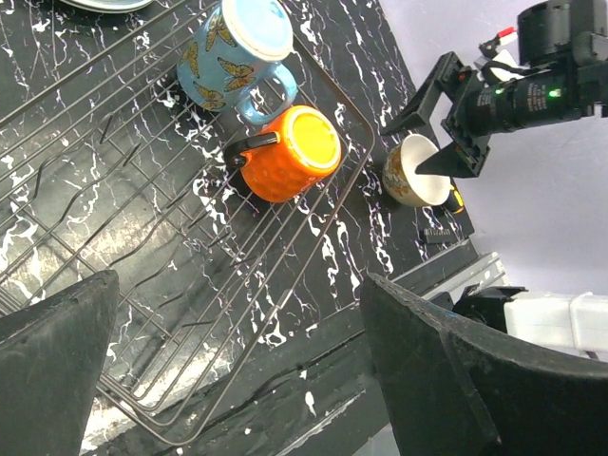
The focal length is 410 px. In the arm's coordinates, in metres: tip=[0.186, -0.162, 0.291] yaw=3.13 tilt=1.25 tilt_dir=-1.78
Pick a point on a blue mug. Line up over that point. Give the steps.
Blue mug: pixel (238, 47)
Going straight down, the gripper lands at: (81, 330)
Gap right in the image ≈ 0.084 m
Gap up in the image ≈ 0.255 m
Image right, in the arm's axes = (cos(yaw), sin(yaw)) = (cos(3.13), sin(3.13)) = (-1.000, 0.012)
Image up, in the arm's axes = (-sin(yaw), cos(yaw)) = (-0.012, -1.000)
Move = gap right · image right + gap up · image up = 0.084 · (-1.000, 0.012) + 0.255 · (-0.012, -1.000) = (-0.087, -0.254) m
Goal = tip + move = (0.186, -0.162) + (-0.087, -0.254) = (0.099, -0.416) m
Length of the move = √((-0.087)² + (-0.254)²) = 0.268 m
Lined up to begin with (within 0.02 m)? 0.268 ≥ 0.02, so no
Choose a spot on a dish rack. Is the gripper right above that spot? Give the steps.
Dish rack: pixel (96, 187)
Going straight down, the gripper lands at: (81, 330)
Gap right in the image ≈ -0.003 m
Gap up in the image ≈ 0.142 m
Image right, in the arm's axes = (cos(yaw), sin(yaw)) = (cos(3.13), sin(3.13)) = (-1.000, 0.012)
Image up, in the arm's axes = (-sin(yaw), cos(yaw)) = (-0.012, -1.000)
Move = gap right · image right + gap up · image up = -0.003 · (-1.000, 0.012) + 0.142 · (-0.012, -1.000) = (0.001, -0.142) m
Goal = tip + move = (0.186, -0.162) + (0.001, -0.142) = (0.187, -0.304) m
Length of the move = √(0.001² + (-0.142)²) = 0.142 m
Lined up (within 0.02 m)? 0.142 ≥ 0.02, so no
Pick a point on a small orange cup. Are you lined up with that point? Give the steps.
Small orange cup: pixel (286, 157)
Going straight down, the gripper lands at: (81, 330)
Gap right in the image ≈ 0.160 m
Gap up in the image ≈ 0.175 m
Image right, in the arm's axes = (cos(yaw), sin(yaw)) = (cos(3.13), sin(3.13)) = (-1.000, 0.012)
Image up, in the arm's axes = (-sin(yaw), cos(yaw)) = (-0.012, -1.000)
Move = gap right · image right + gap up · image up = 0.160 · (-1.000, 0.012) + 0.175 · (-0.012, -1.000) = (-0.162, -0.173) m
Goal = tip + move = (0.186, -0.162) + (-0.162, -0.173) = (0.024, -0.335) m
Length of the move = √((-0.162)² + (-0.173)²) = 0.237 m
Lined up (within 0.02 m)? 0.237 ≥ 0.02, so no
